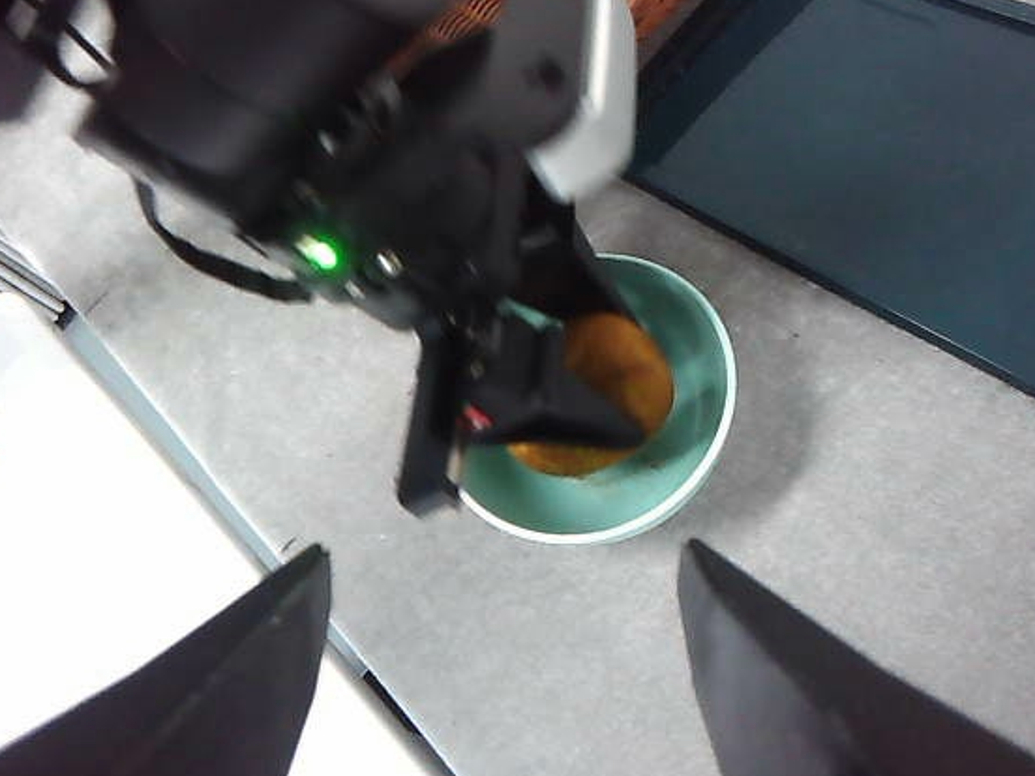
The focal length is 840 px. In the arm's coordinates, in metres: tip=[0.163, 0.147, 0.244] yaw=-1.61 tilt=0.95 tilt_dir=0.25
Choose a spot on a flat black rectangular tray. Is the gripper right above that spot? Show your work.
Flat black rectangular tray: pixel (899, 124)
Spot straight below the gripper: (722, 741)
Offset right in the image ≈ 0.110 m
Offset up in the image ≈ 0.254 m
Image right, in the arm's axes = (cos(yaw), sin(yaw)) = (cos(-1.61), sin(-1.61)) = (-0.039, -0.999)
Image up, in the arm's axes = (-sin(yaw), cos(yaw)) = (0.999, -0.039)
Move = offset right × image right + offset up × image up = 0.110 × (-0.039, -0.999) + 0.254 × (0.999, -0.039) = (0.249, -0.120) m
Goal = tip + move = (0.163, 0.147) + (0.249, -0.120) = (0.412, 0.027) m
Length of the move = √(0.249² + (-0.120)²) = 0.276 m
Lined up (within 0.02 m)? 0.276 ≥ 0.02, so no
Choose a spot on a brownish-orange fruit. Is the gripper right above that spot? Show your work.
Brownish-orange fruit: pixel (614, 375)
Spot straight below the gripper: (722, 741)
Offset right in the image ≈ -0.012 m
Offset up in the image ≈ 0.110 m
Image right, in the arm's axes = (cos(yaw), sin(yaw)) = (cos(-1.61), sin(-1.61)) = (-0.039, -0.999)
Image up, in the arm's axes = (-sin(yaw), cos(yaw)) = (0.999, -0.039)
Move = offset right × image right + offset up × image up = -0.012 × (-0.039, -0.999) + 0.110 × (0.999, -0.039) = (0.110, 0.008) m
Goal = tip + move = (0.163, 0.147) + (0.110, 0.008) = (0.273, 0.155) m
Length of the move = √(0.110² + 0.008²) = 0.110 m
Lined up (within 0.02 m)? 0.110 ≥ 0.02, so no
